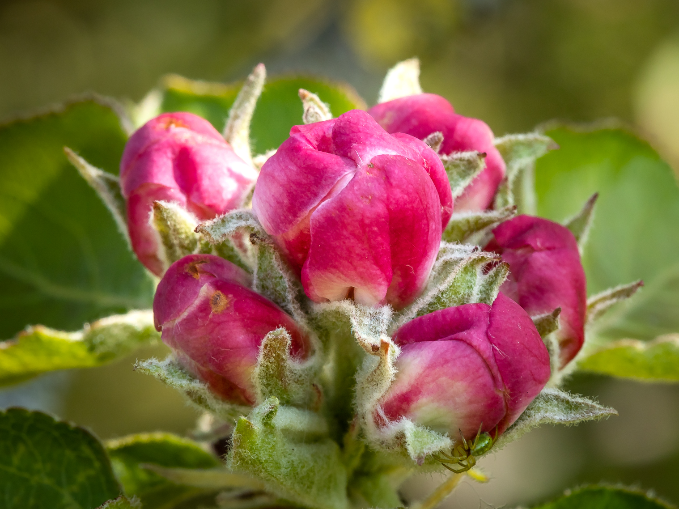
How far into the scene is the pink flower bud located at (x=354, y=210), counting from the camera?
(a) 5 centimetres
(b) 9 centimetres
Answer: (b) 9 centimetres
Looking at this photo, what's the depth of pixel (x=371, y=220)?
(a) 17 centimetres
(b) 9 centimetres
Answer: (b) 9 centimetres
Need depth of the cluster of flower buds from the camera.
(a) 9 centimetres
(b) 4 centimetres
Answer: (a) 9 centimetres
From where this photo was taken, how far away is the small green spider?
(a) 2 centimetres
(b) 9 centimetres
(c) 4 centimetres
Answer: (b) 9 centimetres
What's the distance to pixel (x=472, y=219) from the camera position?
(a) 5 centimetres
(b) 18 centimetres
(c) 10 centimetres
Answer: (c) 10 centimetres
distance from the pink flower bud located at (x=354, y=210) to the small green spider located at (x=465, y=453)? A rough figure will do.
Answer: 2 centimetres
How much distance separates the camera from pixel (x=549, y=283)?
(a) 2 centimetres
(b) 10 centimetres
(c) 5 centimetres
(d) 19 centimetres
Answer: (b) 10 centimetres
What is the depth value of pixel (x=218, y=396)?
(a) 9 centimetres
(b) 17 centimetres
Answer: (a) 9 centimetres
